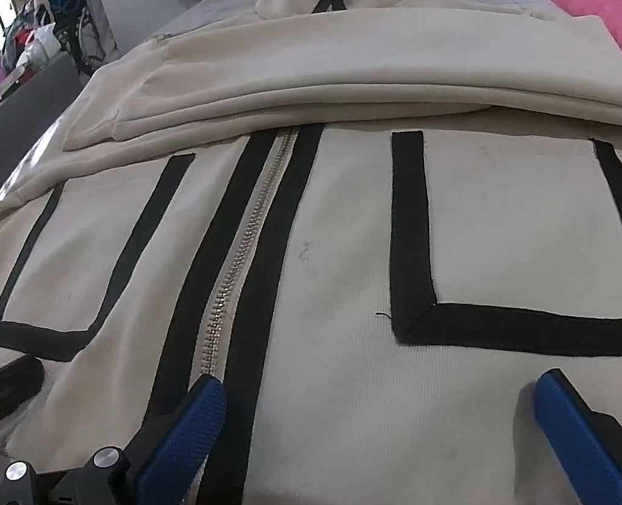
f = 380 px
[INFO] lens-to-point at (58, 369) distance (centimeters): 13
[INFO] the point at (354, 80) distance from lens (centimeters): 18
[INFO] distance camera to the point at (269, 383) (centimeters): 11
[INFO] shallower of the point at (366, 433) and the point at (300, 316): point at (366, 433)
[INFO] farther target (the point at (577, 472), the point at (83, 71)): point at (83, 71)
